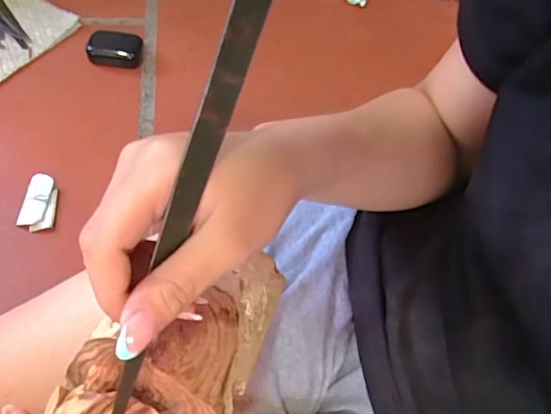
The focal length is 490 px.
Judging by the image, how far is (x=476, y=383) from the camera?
29.4 cm

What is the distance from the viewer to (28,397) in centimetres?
32.2

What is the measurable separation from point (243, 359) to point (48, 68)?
54.6cm

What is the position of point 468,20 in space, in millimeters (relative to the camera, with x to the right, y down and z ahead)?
(117, -117, 324)

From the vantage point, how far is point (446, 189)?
0.379m

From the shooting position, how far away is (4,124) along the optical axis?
1.886 ft

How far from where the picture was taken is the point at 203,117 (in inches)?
7.16

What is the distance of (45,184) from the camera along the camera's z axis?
535mm

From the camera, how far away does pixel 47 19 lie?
0.691 m

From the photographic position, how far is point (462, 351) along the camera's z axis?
0.298m

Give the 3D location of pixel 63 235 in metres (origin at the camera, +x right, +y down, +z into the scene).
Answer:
(-0.238, 0.033, 0.518)

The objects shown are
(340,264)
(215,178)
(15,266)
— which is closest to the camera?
(215,178)

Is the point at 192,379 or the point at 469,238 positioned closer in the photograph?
the point at 192,379

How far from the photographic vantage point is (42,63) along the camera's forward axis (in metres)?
0.641

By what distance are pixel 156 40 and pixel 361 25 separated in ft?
1.100

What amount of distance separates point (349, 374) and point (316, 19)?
2.009 feet

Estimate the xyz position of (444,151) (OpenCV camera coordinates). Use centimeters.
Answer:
(11.6, -4.0, 37.1)

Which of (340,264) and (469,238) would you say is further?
(340,264)

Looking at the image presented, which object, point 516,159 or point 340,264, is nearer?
point 516,159

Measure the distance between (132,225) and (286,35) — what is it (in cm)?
65.5

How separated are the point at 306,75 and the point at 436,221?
43.1 centimetres

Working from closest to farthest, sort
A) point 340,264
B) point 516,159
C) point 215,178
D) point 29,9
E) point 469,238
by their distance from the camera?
point 215,178 < point 516,159 < point 469,238 < point 340,264 < point 29,9

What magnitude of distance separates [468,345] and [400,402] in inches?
2.21
